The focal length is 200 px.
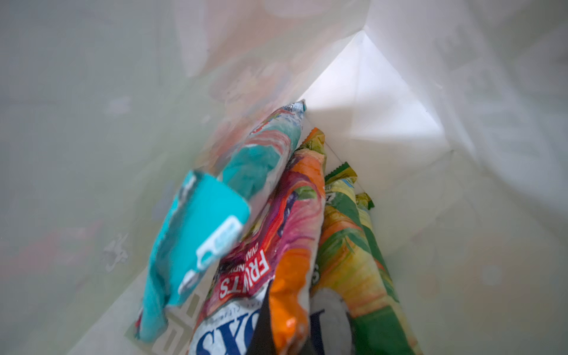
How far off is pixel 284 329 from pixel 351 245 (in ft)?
0.175

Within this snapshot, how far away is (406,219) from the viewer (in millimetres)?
161

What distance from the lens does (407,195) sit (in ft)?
0.541

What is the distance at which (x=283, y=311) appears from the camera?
0.066m

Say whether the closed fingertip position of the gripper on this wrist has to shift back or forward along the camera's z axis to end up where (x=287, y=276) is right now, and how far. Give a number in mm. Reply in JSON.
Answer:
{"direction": "back", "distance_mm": 21}

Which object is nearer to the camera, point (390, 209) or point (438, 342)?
point (438, 342)

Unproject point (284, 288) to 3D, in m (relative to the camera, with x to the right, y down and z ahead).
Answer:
(0.002, 0.037, 0.070)

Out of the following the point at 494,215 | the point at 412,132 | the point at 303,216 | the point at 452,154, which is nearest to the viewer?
the point at 303,216

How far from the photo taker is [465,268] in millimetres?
130

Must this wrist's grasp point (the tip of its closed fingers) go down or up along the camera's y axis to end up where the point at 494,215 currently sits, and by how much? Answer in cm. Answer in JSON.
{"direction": "up", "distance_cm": 2.7}

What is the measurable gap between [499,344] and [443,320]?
0.025 m

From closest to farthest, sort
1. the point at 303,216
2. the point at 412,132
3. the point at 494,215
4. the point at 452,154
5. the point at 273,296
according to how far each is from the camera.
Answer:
the point at 273,296 → the point at 303,216 → the point at 494,215 → the point at 452,154 → the point at 412,132

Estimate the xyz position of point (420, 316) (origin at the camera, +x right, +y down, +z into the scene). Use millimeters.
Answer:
(99, 92, 139)

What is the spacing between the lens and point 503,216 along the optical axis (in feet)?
0.408

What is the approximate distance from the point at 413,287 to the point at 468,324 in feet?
0.102

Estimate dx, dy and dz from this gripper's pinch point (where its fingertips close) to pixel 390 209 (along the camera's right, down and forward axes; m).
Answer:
(0.097, -0.023, 0.077)

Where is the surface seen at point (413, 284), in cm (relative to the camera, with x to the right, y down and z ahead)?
(9.9, 7.5, 14.7)

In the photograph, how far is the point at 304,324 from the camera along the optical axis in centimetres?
6.4

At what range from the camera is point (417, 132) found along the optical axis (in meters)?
0.170

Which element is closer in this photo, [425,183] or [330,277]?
[330,277]

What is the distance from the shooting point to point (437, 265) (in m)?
0.140

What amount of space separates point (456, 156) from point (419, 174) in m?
0.026

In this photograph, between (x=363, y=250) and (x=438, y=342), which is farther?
(x=438, y=342)

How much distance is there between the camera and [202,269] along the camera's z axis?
76 mm

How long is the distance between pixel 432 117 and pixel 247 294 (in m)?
0.185

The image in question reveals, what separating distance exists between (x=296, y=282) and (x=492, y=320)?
13.4cm

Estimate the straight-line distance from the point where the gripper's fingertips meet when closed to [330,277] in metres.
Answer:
0.026
